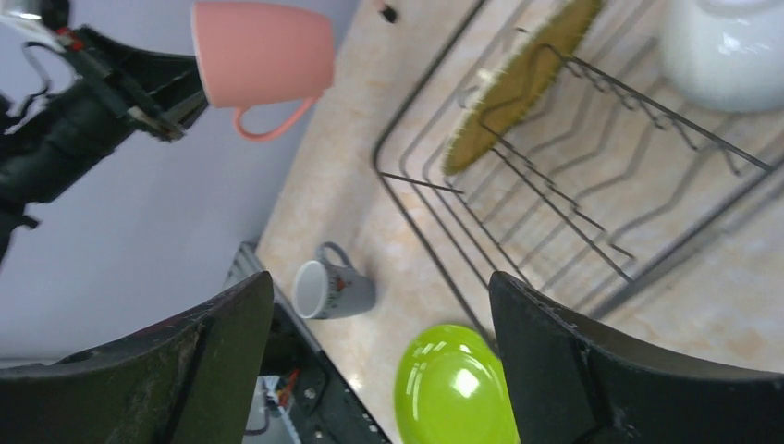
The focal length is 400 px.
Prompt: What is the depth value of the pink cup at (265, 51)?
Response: approx. 30.6 centimeters

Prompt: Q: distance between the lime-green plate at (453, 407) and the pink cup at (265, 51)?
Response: approx. 36.5 centimeters

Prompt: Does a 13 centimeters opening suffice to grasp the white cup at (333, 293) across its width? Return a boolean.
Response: true

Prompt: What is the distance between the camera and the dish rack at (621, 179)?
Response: approx. 33.5 centimeters

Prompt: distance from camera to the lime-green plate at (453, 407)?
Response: approx. 39.7 centimeters

